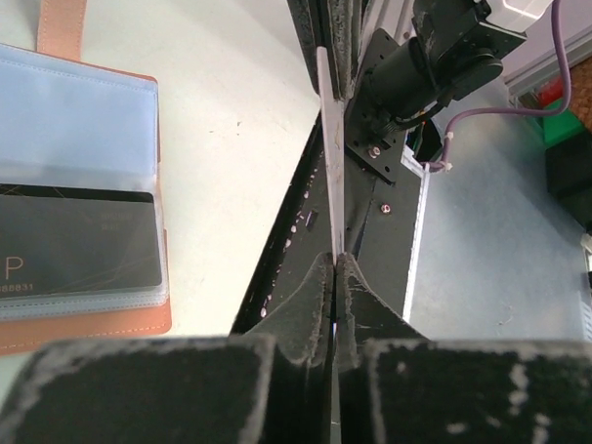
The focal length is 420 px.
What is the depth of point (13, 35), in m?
0.229
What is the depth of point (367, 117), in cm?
40.0
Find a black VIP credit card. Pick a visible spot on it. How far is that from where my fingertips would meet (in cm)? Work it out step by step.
Where the fingertips would meet: at (335, 261), depth ≈ 14.9 cm
Black VIP credit card: at (34, 241), depth ≈ 19.0 cm
Forward = object depth - fingertip depth = 19.0 - 14.9 = 4.1 cm
Right of the fingertips ≈ -13.8 cm
Down from the fingertips ≈ -0.4 cm
Straight-line distance = √(forward² + right² + down²) = √(4.1² + (-13.8)² + (-0.4)²) = 14.4 cm
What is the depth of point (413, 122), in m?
0.415
